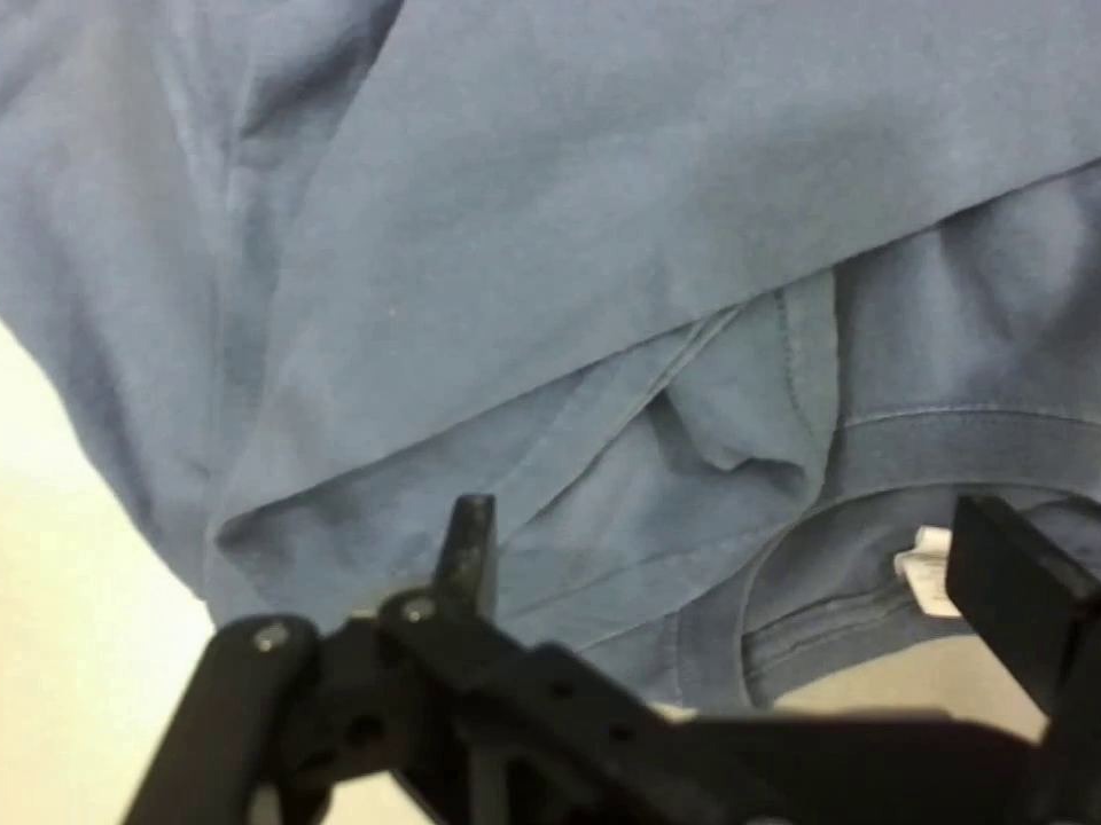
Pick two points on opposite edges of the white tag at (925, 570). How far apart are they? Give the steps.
Real span ≈ 2.5 cm
Opposite edges: (920, 529), (931, 616)
Apparent span = √((931 − 920)² + (616 − 529)²) = 88 px
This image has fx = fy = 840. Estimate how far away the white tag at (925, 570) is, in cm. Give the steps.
Distance from the camera = focal length × real span / apparent span = 840 × 2.5 / 88 = 23.9 cm
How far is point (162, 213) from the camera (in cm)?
24.3
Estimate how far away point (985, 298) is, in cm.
23.6
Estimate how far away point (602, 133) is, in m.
0.204
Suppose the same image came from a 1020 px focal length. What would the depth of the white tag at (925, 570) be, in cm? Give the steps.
Distance from the camera = focal length × real span / apparent span = 1020 × 2.5 / 88 = 29.0 cm
